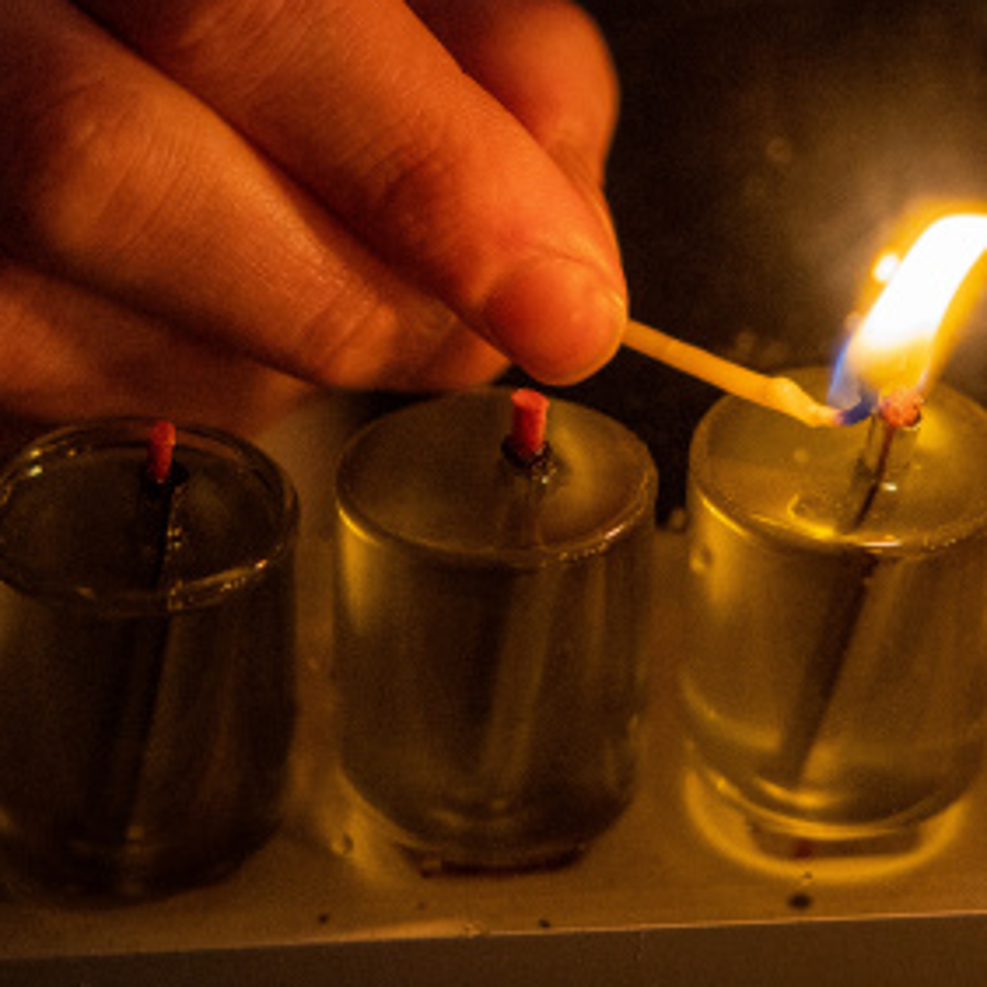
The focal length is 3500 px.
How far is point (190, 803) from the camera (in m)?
0.311
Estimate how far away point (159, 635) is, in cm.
29.9
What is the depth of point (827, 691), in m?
0.312
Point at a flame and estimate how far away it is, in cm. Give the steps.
Location: (911, 313)
Endpoints: (845, 407), (974, 215)
Size in the image = sqrt((974 - 845)**2 + (407 - 215)**2) = 231 px
Real size ~ 2.0 cm
Distance = focal length * real size / size in the image = 3500 * 2.0 / 231 = 30.3 cm
